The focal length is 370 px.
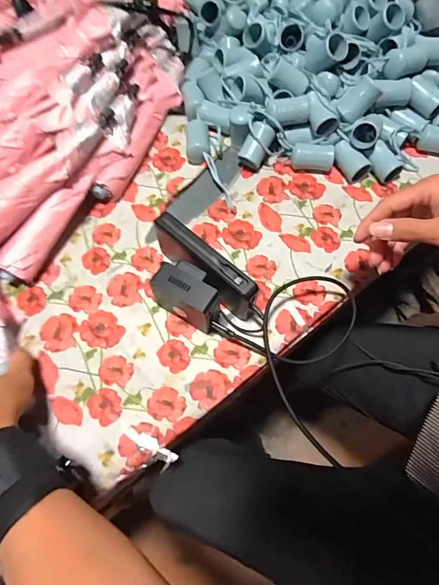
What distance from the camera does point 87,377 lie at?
43.3cm

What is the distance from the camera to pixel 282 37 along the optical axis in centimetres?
56.8

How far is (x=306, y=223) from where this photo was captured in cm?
52.5

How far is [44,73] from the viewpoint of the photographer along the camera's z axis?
0.493m

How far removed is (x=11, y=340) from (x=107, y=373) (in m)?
0.117

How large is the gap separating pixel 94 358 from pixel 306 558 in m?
0.324

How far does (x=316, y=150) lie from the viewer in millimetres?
538

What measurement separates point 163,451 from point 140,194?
358 mm

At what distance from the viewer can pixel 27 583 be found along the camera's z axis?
0.750 ft

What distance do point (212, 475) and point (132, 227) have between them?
34.3 cm

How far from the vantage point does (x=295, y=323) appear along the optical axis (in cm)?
46.1

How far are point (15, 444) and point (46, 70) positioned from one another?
0.474 meters

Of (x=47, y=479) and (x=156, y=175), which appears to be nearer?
(x=47, y=479)

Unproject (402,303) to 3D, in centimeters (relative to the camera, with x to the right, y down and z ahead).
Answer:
(62.5, 3.7, 125.0)

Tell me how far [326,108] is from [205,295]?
334 mm

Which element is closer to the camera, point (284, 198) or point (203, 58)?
point (284, 198)

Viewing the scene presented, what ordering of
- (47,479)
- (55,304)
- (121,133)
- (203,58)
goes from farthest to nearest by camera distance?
(203,58)
(121,133)
(55,304)
(47,479)

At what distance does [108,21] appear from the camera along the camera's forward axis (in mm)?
537

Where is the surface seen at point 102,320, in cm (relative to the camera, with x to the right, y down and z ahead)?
(-14.8, 3.6, 46.3)

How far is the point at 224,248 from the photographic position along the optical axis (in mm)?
506

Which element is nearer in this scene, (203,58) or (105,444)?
(105,444)

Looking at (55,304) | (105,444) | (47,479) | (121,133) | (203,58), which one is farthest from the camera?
(203,58)

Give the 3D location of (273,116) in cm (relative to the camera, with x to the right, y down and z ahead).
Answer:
(7.7, -25.2, 52.2)
